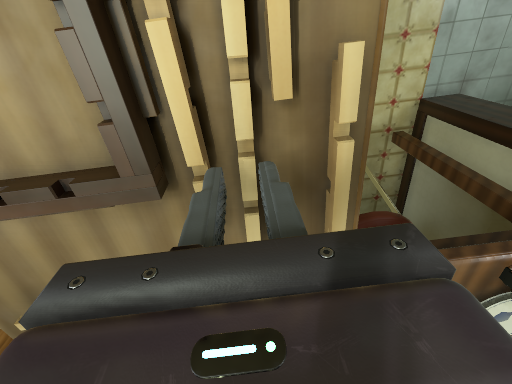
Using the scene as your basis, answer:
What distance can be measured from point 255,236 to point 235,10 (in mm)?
159

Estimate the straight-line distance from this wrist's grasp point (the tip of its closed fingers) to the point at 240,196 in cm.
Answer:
5.5

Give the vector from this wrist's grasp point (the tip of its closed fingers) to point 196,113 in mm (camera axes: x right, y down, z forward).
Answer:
(-33, -46, 12)

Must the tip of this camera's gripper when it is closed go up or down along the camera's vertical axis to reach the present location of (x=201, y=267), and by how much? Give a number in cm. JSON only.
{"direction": "down", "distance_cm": 3.1}

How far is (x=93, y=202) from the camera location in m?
0.183

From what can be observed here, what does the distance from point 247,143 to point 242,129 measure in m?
0.017

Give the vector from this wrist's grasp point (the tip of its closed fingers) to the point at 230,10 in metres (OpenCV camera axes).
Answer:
(-0.004, -0.087, -0.031)

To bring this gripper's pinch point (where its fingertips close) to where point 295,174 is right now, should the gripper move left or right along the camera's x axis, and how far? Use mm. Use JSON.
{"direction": "right", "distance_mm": 42}

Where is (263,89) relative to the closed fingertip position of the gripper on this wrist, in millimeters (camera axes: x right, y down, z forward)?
(14, -62, 9)

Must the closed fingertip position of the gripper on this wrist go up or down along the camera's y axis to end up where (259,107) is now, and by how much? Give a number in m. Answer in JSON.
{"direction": "up", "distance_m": 0.051}

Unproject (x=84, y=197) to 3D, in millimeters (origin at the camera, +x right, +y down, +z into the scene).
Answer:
(-124, 4, 181)

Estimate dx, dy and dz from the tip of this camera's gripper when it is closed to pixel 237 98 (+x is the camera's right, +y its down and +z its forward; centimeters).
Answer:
(-0.2, -4.9, -0.8)

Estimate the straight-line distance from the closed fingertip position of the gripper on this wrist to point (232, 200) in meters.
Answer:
0.059

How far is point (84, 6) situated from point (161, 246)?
18.7 centimetres

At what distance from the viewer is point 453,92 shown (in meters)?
0.983

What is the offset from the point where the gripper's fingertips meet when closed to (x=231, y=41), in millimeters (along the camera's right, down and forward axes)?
(-5, -75, -24)

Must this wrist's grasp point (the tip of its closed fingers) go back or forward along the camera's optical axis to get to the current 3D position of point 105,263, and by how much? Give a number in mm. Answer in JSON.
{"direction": "back", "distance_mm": 88}

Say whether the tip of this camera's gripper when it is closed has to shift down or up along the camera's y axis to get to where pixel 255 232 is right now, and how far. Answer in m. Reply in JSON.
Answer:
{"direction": "down", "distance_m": 0.044}

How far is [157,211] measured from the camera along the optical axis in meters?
0.220

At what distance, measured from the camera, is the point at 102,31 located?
0.440 ft
